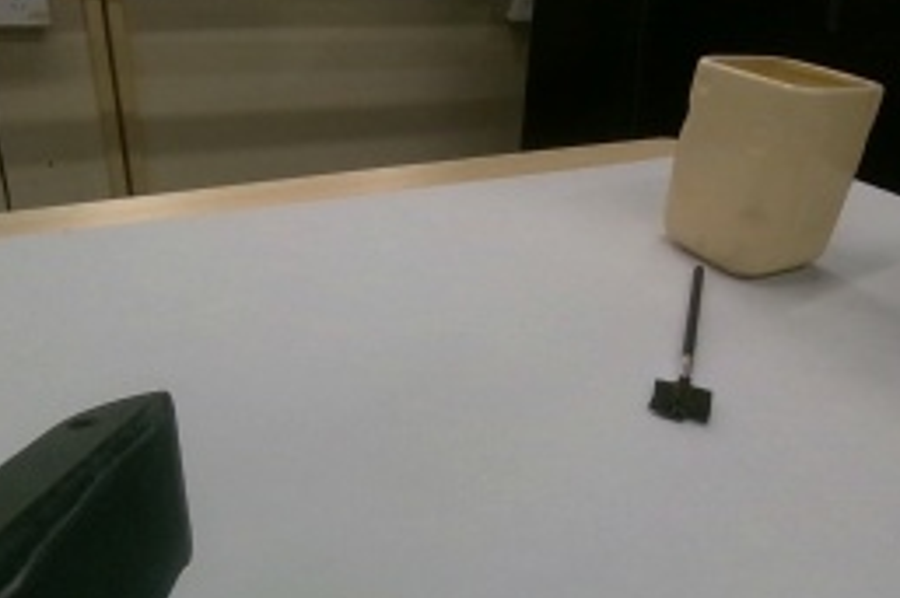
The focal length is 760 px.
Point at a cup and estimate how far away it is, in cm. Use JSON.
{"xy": [775, 162], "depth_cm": 40.3}
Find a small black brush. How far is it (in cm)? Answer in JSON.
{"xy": [684, 358], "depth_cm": 35.0}
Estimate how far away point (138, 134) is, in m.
1.44
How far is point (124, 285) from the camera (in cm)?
36.3
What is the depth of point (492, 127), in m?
1.92
